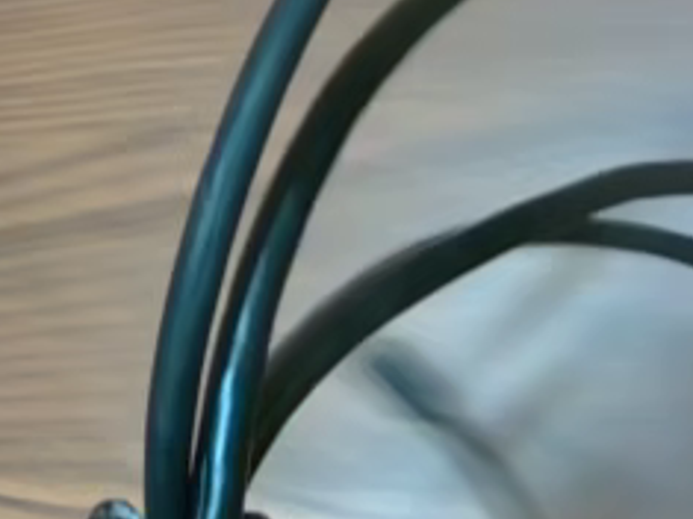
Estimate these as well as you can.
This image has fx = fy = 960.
- depth at the surface at x=573, y=54: 29.8 centimeters
- sensor-to-surface at x=523, y=104 distance: 29.9 centimeters
- range to the surface at x=364, y=479: 28.9 centimeters
